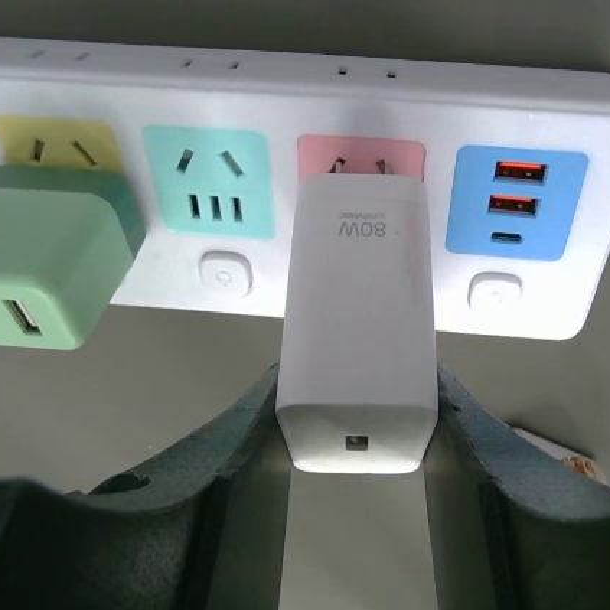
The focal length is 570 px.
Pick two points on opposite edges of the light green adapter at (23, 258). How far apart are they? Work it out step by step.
Actual span: about 4.0 cm
Endpoints: (18, 346), (27, 190)
Apparent span = sqrt((27 - 18)^2 + (346 - 190)^2) = 156 px
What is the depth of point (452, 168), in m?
0.147
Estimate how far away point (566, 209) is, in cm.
15.1
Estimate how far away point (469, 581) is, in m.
0.077
